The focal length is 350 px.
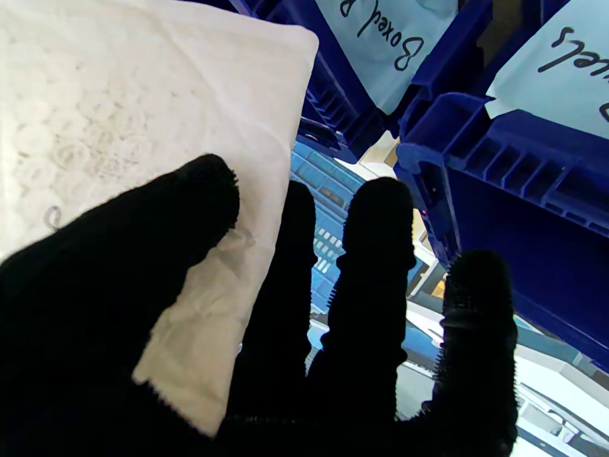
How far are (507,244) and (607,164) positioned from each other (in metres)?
0.274

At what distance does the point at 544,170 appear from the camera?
0.175 metres

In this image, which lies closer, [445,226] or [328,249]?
[445,226]

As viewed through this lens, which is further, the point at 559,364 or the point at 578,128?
the point at 559,364

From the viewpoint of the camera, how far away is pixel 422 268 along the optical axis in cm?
43.4

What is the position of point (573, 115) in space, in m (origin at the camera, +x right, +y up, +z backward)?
(0.135, 0.057, -0.187)

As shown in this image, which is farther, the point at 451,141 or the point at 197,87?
the point at 451,141

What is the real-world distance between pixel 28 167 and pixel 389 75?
10.31 inches

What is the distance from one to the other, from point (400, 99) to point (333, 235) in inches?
7.65

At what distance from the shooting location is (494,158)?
184mm

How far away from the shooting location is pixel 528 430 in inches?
15.78

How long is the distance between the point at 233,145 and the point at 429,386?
0.397 m

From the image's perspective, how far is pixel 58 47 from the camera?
0.366ft

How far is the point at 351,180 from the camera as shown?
470mm

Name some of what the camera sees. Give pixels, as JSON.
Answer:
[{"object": "mailer", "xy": [73, 139]}]

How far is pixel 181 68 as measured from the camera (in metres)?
0.122

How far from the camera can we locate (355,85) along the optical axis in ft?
0.867

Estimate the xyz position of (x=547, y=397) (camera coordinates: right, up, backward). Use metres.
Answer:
(0.269, -0.187, -0.404)
